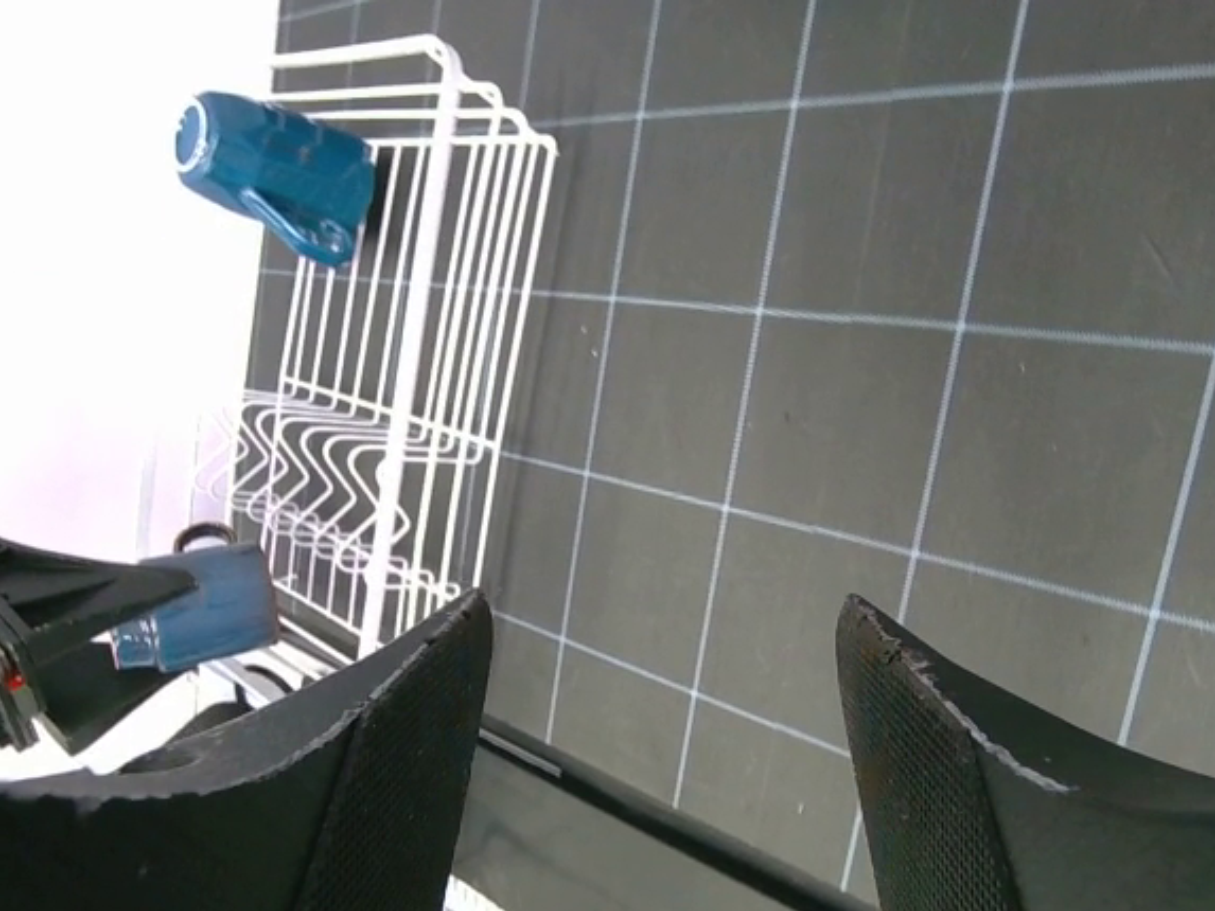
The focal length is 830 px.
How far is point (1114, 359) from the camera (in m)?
0.348
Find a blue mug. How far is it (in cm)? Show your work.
Location: (300, 174)
Endpoints: (254, 218), (294, 113)
Apparent size = sqrt((294 - 254)^2 + (218 - 113)^2) = 112 px
Real size ≈ 7.9 cm
Distance = focal length * real size / apparent size = 830 * 7.9 / 112 = 58.5 cm
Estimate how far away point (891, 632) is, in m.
0.124
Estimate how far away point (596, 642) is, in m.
0.519
